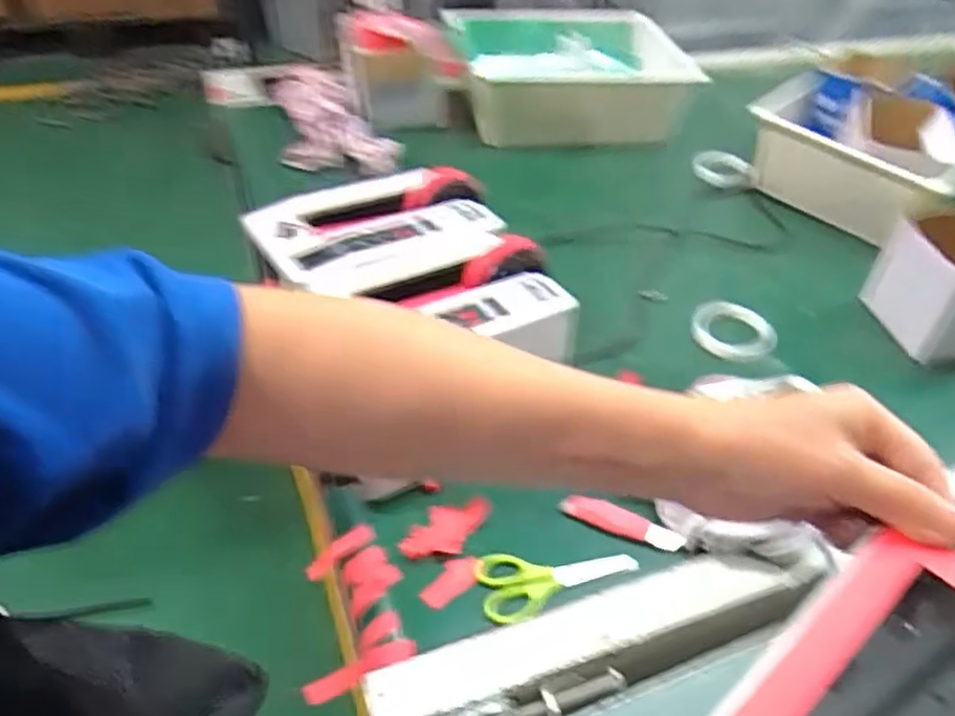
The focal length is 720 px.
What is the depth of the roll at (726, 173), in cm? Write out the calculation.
Opposite edges: (691, 166), (753, 176)
Actual size ≈ 9.9 cm
Apparent size = √((753 − 691)² + (176 − 166)²) = 63 px
Depth = focal length × actual size / apparent size = 720 × 9.9 / 63 = 113.1 cm
